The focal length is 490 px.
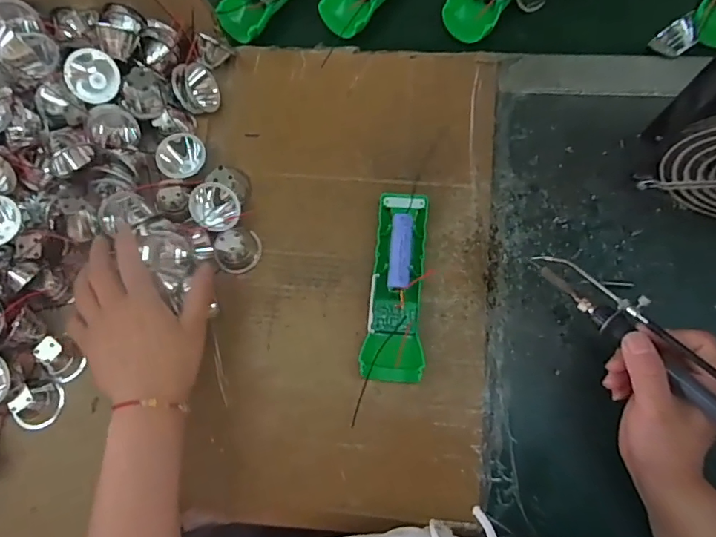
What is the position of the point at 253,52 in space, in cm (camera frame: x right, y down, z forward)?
(-10.4, -21.3, 48.7)

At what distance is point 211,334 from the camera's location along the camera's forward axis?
41.7cm

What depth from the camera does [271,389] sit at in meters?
0.40

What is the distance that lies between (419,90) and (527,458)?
334mm

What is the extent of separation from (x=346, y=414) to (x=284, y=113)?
0.936 feet

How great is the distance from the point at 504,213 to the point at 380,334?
0.16 m

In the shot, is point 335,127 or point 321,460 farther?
point 335,127

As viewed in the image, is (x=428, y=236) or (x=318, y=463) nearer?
(x=318, y=463)

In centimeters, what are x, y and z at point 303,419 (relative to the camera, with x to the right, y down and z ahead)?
(-4.5, 12.5, 39.6)

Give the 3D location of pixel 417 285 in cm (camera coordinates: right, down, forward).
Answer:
(4.8, 1.4, 40.4)

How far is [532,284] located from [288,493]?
0.874ft

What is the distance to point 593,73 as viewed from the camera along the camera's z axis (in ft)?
1.52

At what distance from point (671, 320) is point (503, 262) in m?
0.14

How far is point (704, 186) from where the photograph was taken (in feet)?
1.25

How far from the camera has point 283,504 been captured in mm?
383

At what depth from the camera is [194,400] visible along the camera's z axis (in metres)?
0.40

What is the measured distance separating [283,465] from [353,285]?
0.526 feet

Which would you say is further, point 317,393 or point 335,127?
point 335,127

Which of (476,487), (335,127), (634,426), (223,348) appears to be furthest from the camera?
(335,127)

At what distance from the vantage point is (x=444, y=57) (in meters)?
0.47

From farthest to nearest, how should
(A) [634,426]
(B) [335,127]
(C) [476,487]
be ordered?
(B) [335,127], (C) [476,487], (A) [634,426]

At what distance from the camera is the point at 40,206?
412 millimetres

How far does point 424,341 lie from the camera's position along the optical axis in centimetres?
41.0
